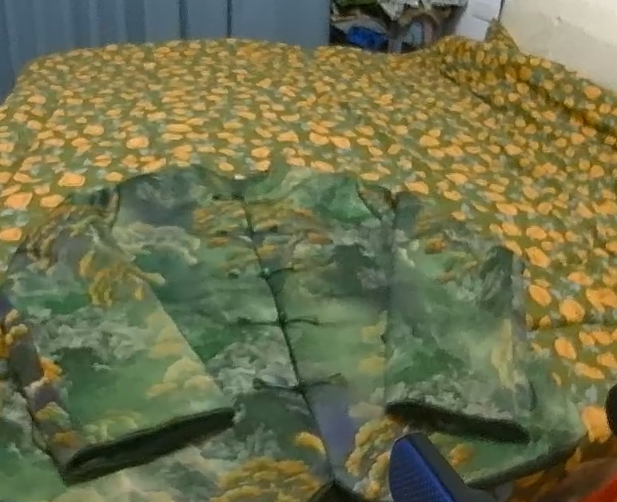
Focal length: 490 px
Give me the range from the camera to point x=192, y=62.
1.544 m

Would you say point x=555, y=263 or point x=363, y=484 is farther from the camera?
Point x=555, y=263

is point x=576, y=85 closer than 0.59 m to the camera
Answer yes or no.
No

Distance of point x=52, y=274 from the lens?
0.486 m

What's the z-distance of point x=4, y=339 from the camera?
0.386 m

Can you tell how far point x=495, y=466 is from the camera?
0.379 m

